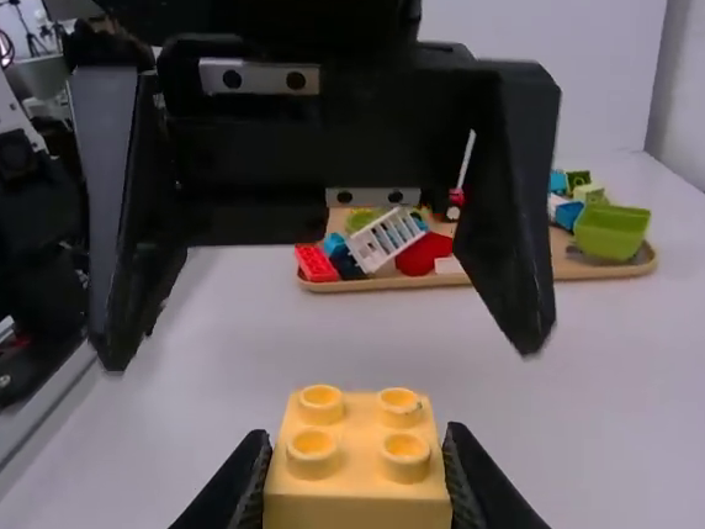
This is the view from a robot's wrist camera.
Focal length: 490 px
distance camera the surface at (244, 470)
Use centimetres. Its depth is about 7.3 centimetres.
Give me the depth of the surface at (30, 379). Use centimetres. 38.0 centimetres, roughly.
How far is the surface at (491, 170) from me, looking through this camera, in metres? I'd say 0.146 metres.
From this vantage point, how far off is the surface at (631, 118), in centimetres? That's 76.5 centimetres.
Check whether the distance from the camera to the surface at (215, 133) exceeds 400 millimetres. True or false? false
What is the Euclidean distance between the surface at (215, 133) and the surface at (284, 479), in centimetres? Close to 11.5 centimetres.
